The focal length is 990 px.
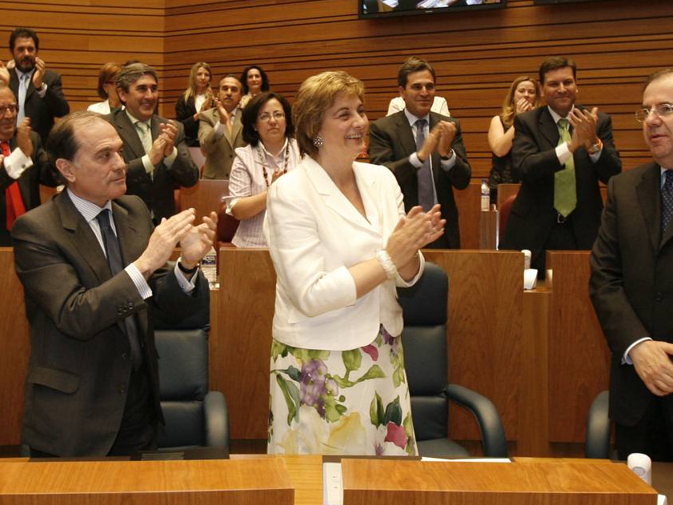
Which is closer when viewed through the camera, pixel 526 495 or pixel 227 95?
pixel 526 495

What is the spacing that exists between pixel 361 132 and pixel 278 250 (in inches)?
15.0

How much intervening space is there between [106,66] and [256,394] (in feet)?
11.8

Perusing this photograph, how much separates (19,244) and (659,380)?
1625mm

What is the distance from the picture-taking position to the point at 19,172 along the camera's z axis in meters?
4.25

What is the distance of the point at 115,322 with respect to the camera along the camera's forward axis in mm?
2211

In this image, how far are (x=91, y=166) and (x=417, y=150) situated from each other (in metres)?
2.70

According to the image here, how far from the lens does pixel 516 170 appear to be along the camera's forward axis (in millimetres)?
4577

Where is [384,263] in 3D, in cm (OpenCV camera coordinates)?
(11, 3, 239)

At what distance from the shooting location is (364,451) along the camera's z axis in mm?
2506

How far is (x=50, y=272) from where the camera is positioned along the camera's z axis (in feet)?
7.44

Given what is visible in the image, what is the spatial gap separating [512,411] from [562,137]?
152 centimetres

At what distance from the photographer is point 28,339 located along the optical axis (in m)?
3.48

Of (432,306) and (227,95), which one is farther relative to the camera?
(227,95)

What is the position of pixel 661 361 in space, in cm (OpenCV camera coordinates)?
(80, 27, 256)

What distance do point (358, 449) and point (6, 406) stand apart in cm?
158

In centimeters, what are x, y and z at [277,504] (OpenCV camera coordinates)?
(-8, 36, 140)

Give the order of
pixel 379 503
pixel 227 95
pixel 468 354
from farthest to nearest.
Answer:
pixel 227 95, pixel 468 354, pixel 379 503

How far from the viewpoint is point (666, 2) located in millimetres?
7696

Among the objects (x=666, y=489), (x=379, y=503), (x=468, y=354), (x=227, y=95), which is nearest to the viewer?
(x=379, y=503)

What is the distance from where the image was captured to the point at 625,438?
2780mm

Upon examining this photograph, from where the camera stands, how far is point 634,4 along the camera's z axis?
777cm
